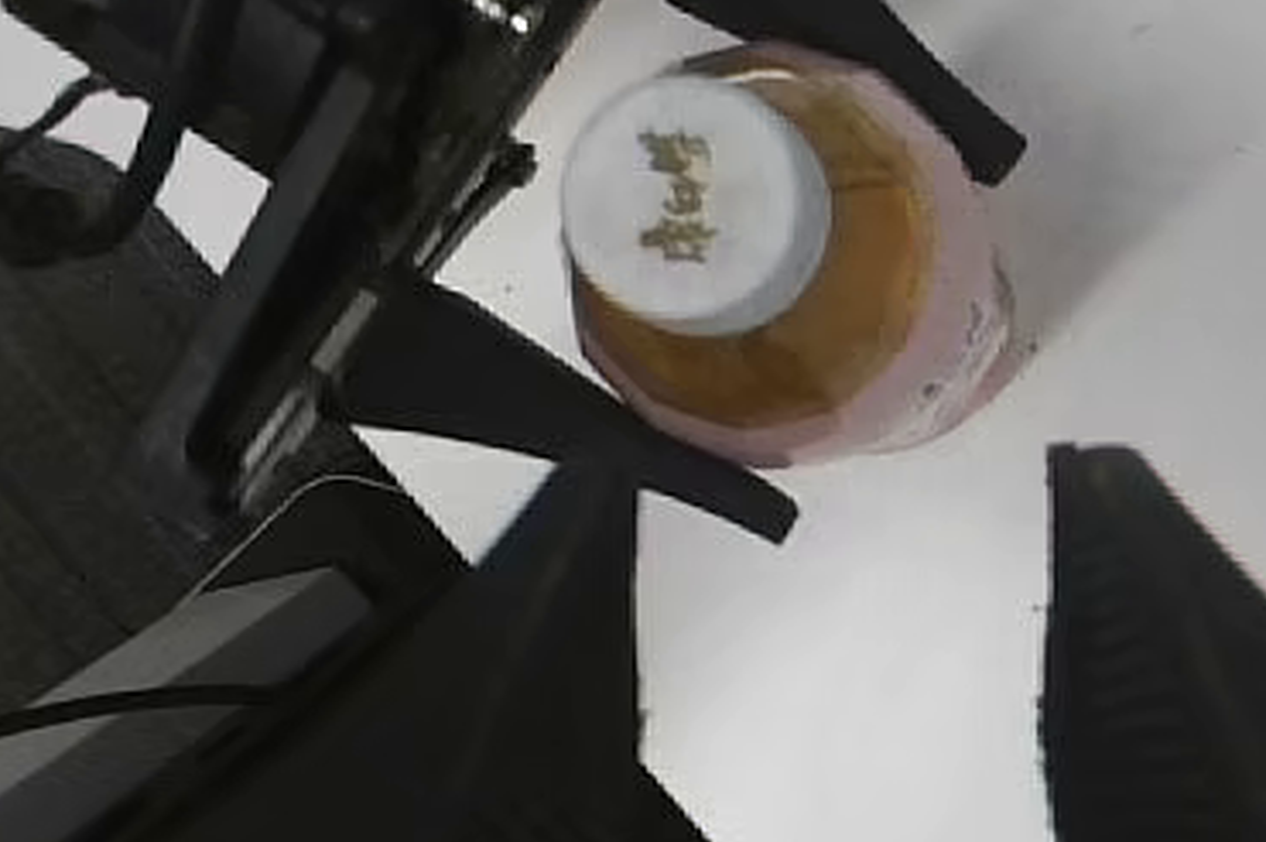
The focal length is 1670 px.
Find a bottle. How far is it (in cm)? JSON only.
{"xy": [788, 282], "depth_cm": 20.1}
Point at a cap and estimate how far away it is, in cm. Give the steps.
Location: (696, 193)
Opposite edges: (576, 145), (818, 266)
Size in pixels = sqrt((818 - 576)^2 + (266 - 145)^2) = 271 px
Real size: about 3.2 cm
Distance = focal length * real size / size in pixels = 1670 * 3.2 / 271 = 19.7 cm
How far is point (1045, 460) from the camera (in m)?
0.395
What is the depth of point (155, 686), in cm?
82.3
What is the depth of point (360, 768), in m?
0.079
